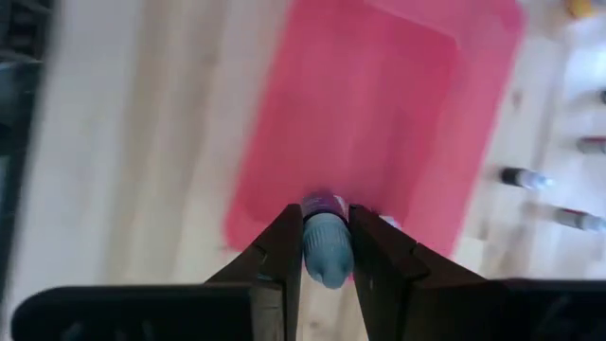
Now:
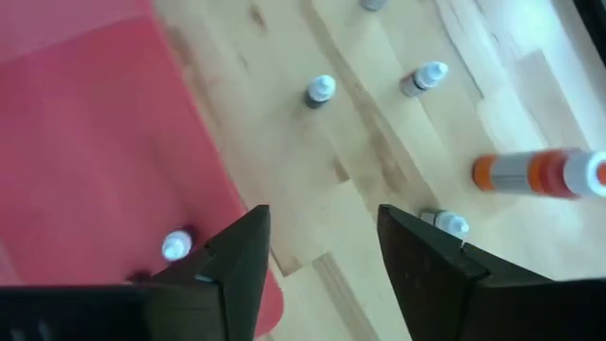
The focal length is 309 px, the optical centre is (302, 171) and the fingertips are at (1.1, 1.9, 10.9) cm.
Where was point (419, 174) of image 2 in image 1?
[527, 270]
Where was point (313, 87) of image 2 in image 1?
[526, 174]
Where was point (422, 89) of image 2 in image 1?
[580, 227]
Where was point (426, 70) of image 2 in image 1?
[597, 220]
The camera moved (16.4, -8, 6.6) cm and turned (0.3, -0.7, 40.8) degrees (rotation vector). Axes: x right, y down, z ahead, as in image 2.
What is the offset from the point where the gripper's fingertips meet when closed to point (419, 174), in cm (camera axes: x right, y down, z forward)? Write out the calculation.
In image 1: (527, 270)
Lens distortion: small
Corrected for the turn = (527, 270) rotated by (-0.3, 0.7, -40.8) degrees = (543, 98)
Shift in x = 543 - 419 = 124 px
Pixels from centre = 543 - 302 = 241 px
Depth = (focal length * move right - pixels from centre * move ahead) / shift = (309 * 16.4 - 241 * 6.6) / 124 = (5067.6 - 1590.6) / 124 = 3477 / 124 = 28.0 cm
Right of the camera = (x - centre x) * depth / focal length = (419 - 302) * 28.0 / 309 = 10.6 cm
Down from the camera = (y - centre y) * depth / focal length = (174 - 171) * 28.0 / 309 = 0.3 cm
Offset = (right, down, depth) - fingertips = (10.6, 0.3, 28.0) - (1.1, 1.9, 10.9) = (9.5, -1.6, 17.1) cm
Between the fingers? no
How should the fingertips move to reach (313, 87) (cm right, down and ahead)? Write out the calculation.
In image 1: (526, 174)
Lens distortion: small
Corrected for the turn = (526, 174) rotated by (-0.3, 0.7, -40.8) degrees = (479, 26)
Shift in x = 479 - 313 = 166 px
Pixels from centre = 479 - 302 = 177 px
Depth = (focal length * move right - pixels from centre * move ahead) / shift = (309 * 16.4 - 177 * 6.6) / 166 = (5067.6 - 1168.2) / 166 = 3899.4 / 166 = 23.5 cm
Right of the camera = (x - centre x) * depth / focal length = (313 - 302) * 23.5 / 309 = 0.8 cm
Down from the camera = (y - centre y) * depth / focal length = (87 - 171) * 23.5 / 309 = -6.4 cm
Offset = (right, down, depth) - fingertips = (0.8, -6.4, 23.5) - (1.1, 1.9, 10.9) = (-0.3, -8.3, 12.6) cm
Between the fingers? no
